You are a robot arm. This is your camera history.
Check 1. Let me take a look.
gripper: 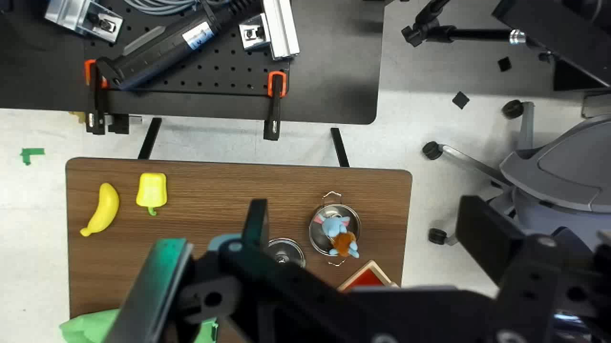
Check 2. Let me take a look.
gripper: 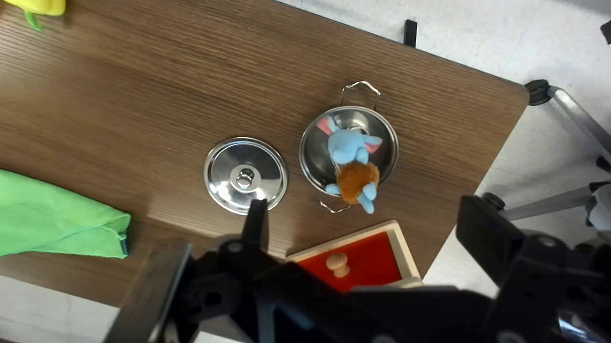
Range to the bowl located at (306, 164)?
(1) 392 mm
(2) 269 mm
1
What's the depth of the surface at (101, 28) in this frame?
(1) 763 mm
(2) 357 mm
2
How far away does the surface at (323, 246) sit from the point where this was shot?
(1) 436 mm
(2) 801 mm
1
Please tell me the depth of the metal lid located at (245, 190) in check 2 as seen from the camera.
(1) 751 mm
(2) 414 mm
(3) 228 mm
2
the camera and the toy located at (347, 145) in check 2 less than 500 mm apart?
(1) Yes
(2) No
1
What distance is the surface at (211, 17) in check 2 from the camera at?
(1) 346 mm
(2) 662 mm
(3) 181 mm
1
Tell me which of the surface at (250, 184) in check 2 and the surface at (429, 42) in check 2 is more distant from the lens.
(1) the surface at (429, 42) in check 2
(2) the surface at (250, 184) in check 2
1
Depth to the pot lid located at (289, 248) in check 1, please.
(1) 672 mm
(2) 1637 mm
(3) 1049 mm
1
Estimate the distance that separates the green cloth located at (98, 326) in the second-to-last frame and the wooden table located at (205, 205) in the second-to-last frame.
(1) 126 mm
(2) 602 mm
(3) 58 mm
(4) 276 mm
4
